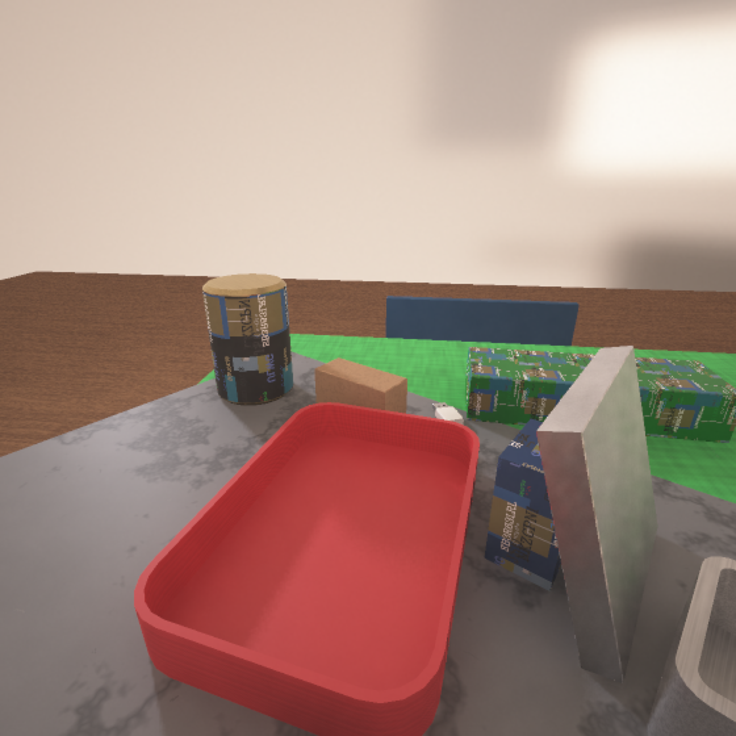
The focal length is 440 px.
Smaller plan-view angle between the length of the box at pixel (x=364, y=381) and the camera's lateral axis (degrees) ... 37
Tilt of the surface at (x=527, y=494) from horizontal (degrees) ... 90
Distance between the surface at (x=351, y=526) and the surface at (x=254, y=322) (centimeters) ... 19.7
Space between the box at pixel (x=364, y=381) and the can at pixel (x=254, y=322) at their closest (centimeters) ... 3.7
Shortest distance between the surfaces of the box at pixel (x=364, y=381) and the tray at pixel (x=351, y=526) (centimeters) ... 1.3
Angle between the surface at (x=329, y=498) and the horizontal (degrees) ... 0
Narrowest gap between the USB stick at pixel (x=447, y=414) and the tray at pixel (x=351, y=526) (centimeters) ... 3.9
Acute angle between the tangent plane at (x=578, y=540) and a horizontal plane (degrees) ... 90
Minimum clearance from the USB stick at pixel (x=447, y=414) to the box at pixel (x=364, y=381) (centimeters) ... 2.6
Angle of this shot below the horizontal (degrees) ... 23
